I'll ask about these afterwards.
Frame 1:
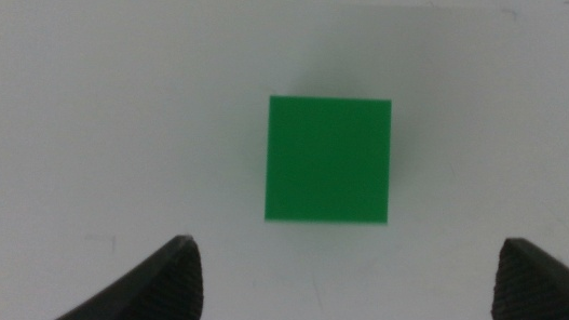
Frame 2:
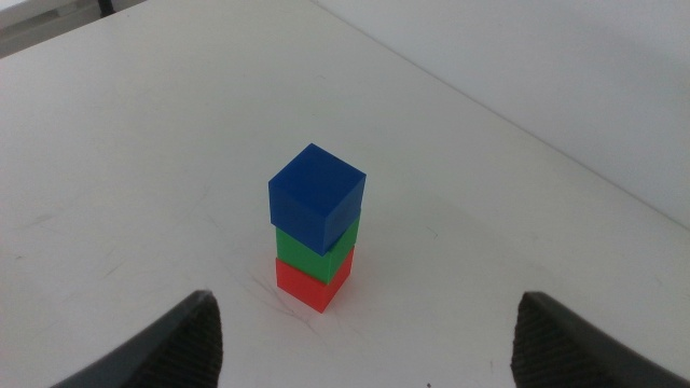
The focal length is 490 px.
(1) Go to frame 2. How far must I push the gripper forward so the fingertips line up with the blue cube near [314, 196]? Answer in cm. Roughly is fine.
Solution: 22 cm
